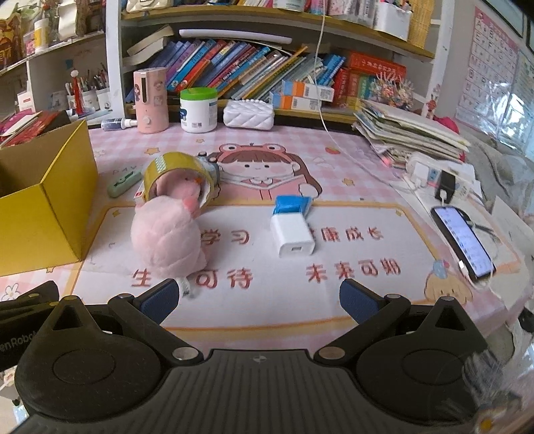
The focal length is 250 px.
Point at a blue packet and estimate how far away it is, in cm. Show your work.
Pixel: (292, 203)
Edges: (274, 204), (310, 206)
Size in pixels = sqrt((310 - 274)^2 + (206 - 204)^2) = 36 px
Real size ≈ 5.2 cm
Depth = focal length * real size / size in pixels = 250 * 5.2 / 36 = 36.1 cm
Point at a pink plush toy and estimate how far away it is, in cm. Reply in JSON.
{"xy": [166, 239], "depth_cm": 21.5}
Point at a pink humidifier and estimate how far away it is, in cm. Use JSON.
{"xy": [150, 99], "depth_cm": 50.3}
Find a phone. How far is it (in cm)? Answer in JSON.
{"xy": [464, 240], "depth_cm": 31.1}
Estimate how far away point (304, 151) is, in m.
0.532
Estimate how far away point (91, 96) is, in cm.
68.0
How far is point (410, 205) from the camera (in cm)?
41.2
